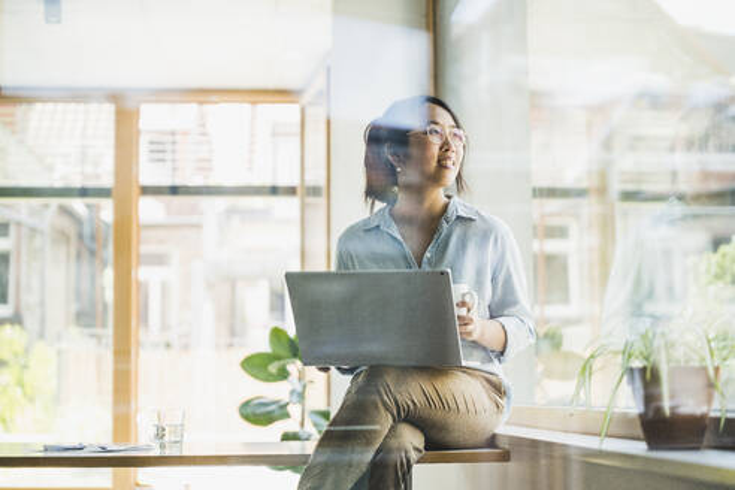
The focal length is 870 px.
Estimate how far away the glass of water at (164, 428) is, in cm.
217.8
